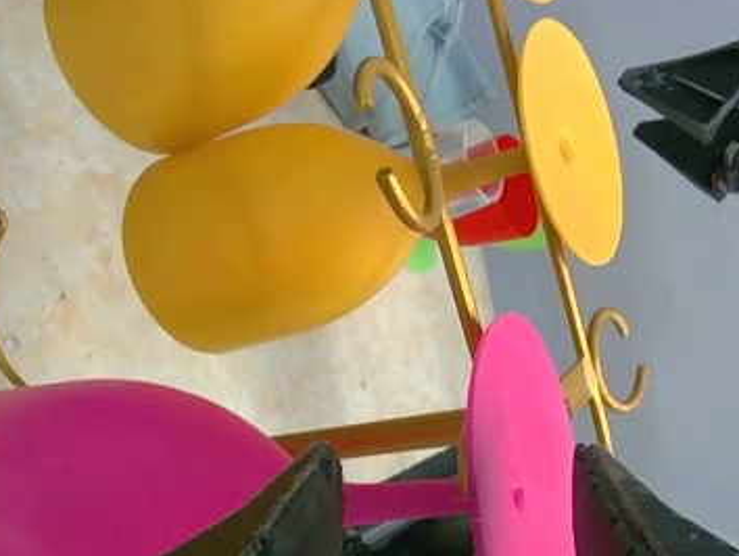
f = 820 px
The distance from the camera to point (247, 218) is 0.287 m.
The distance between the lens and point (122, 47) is 0.295 m.
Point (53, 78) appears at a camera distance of 0.518 m.
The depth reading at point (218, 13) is 0.278 m.
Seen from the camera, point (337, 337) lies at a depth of 0.690 m.
